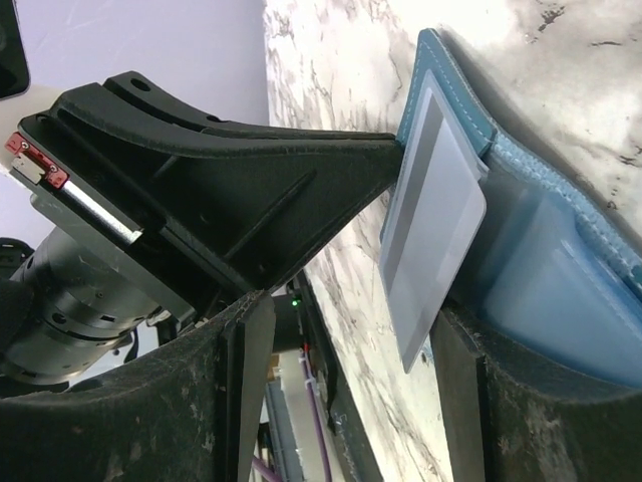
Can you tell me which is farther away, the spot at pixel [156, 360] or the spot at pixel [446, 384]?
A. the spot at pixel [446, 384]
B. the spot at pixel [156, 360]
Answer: A. the spot at pixel [446, 384]
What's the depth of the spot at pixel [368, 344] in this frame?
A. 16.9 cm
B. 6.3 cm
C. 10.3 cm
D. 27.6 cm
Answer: D. 27.6 cm
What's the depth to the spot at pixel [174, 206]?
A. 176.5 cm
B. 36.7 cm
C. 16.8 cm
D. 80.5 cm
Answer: C. 16.8 cm
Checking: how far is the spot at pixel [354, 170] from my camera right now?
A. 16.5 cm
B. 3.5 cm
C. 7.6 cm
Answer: A. 16.5 cm
